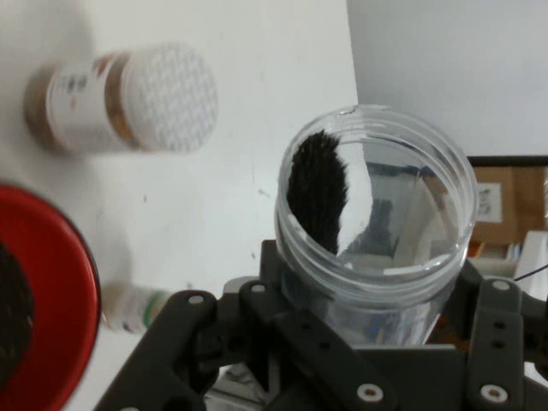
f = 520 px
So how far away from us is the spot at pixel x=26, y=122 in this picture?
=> approximately 34.8 cm
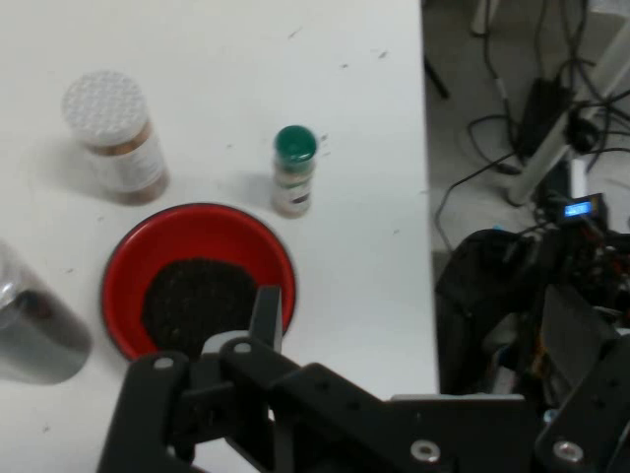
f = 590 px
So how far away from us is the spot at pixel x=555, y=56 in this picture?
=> approximately 137.8 cm
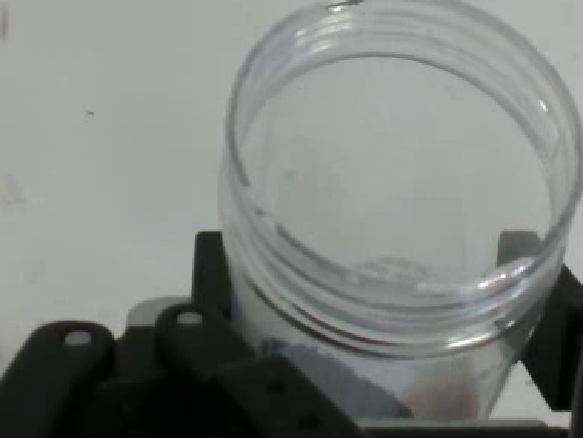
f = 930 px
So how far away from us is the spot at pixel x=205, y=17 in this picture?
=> approximately 61.3 cm
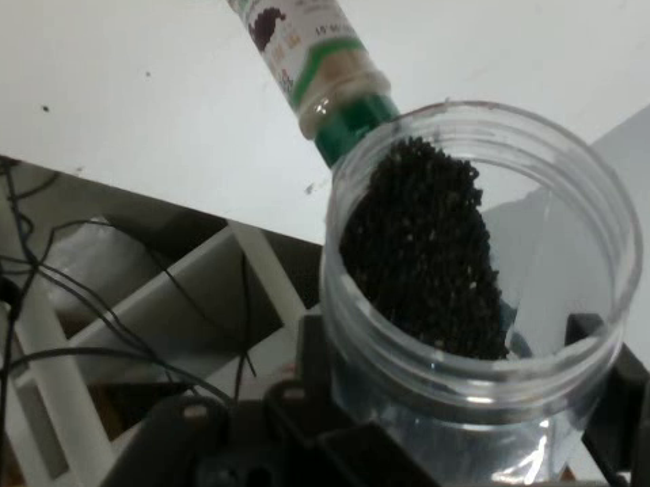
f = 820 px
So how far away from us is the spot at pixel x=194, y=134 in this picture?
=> approximately 41.3 cm
